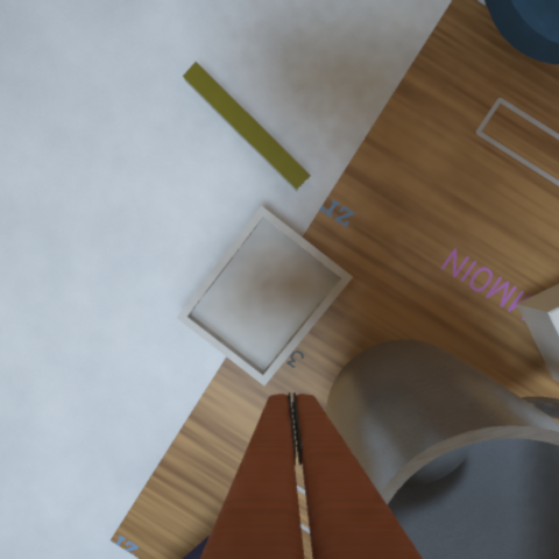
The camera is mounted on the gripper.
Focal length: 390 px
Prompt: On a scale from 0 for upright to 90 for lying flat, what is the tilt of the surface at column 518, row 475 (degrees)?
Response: 1

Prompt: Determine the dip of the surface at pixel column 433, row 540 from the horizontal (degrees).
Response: 89

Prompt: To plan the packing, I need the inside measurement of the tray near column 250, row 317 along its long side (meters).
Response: 0.070

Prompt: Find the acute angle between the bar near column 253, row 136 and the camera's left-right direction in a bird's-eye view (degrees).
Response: 45

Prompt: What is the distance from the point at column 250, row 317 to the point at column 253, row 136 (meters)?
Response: 0.101

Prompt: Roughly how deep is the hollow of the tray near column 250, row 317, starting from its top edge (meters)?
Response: 0.008

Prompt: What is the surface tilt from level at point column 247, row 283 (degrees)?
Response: 0

